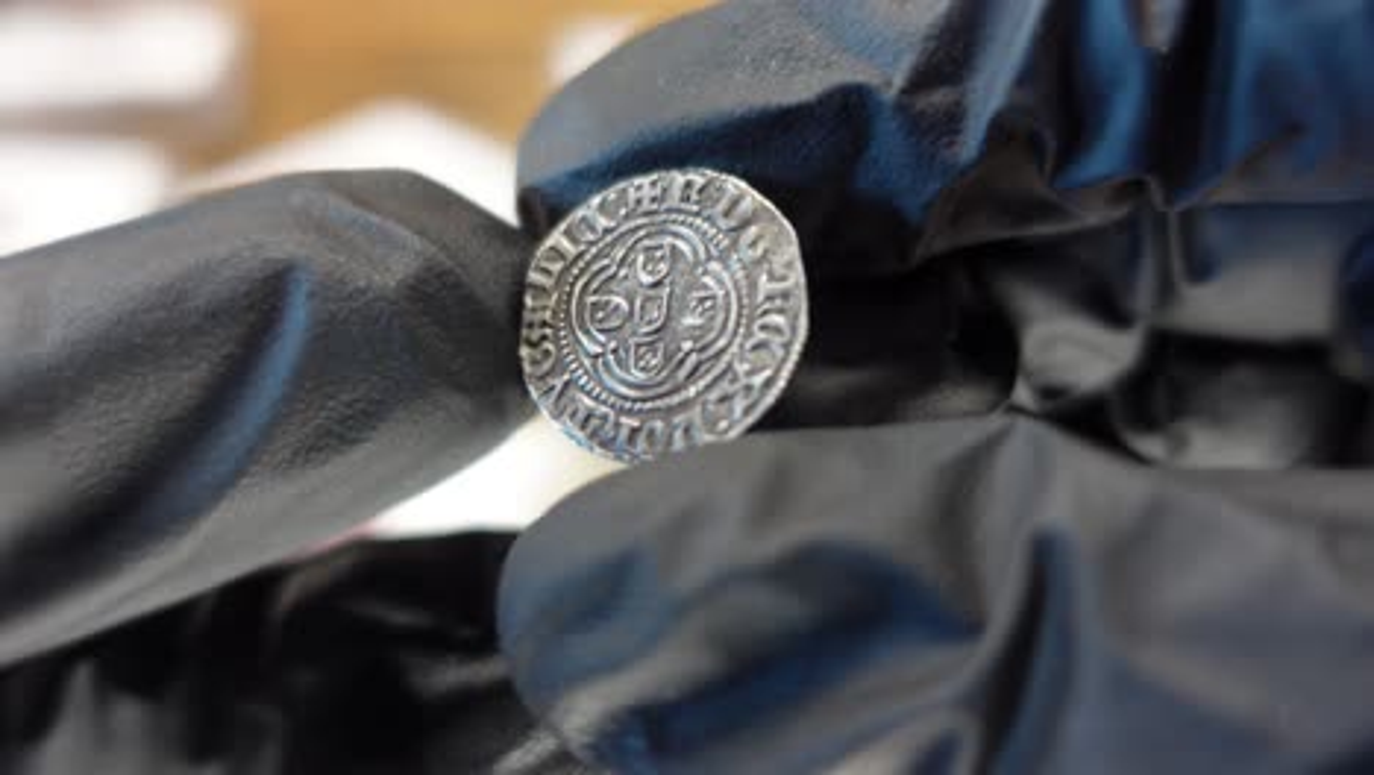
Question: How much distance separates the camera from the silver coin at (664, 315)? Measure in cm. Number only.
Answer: 11.8

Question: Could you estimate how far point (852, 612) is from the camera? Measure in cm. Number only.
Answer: 10.2

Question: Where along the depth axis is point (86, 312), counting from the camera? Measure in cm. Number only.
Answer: 11.2

